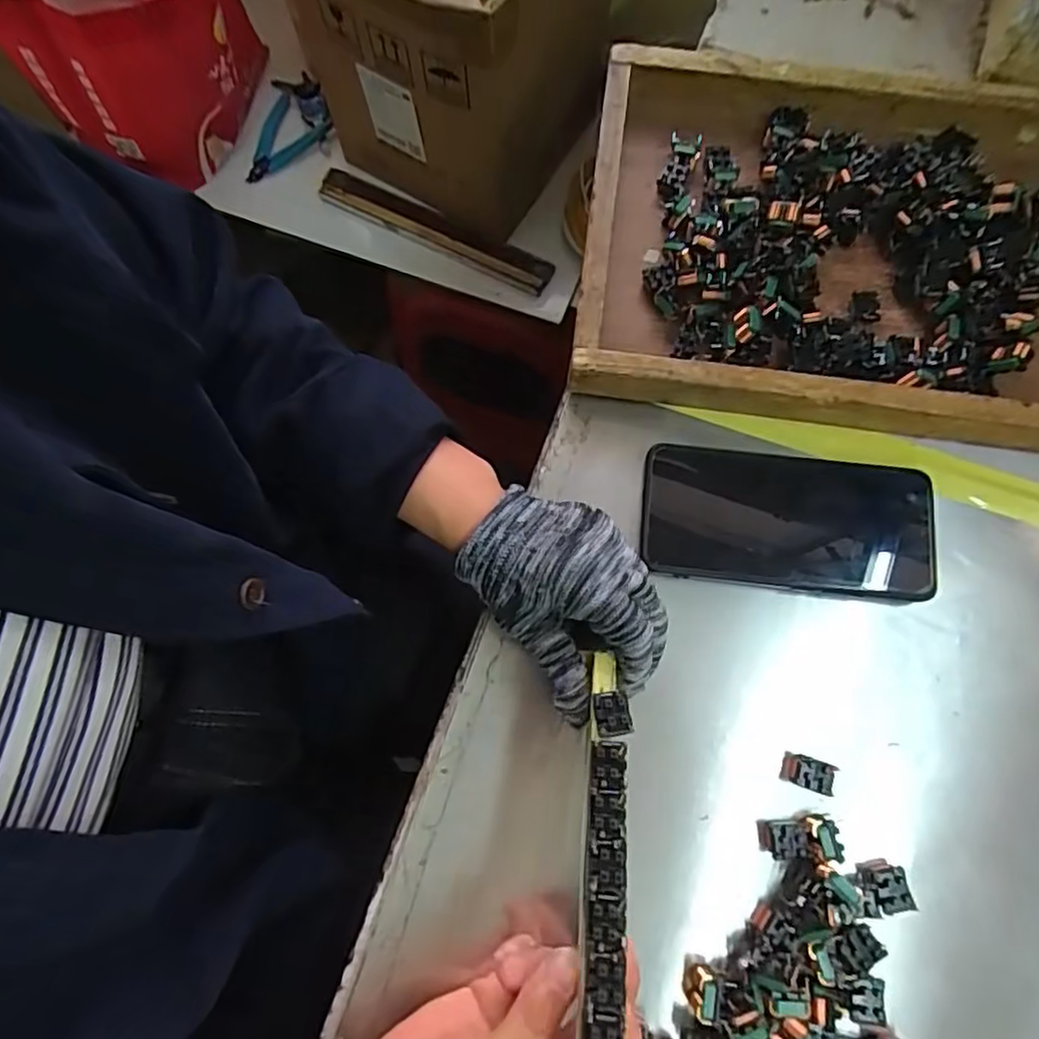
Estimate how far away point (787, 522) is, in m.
0.355
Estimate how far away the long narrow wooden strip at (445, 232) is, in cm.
70.5
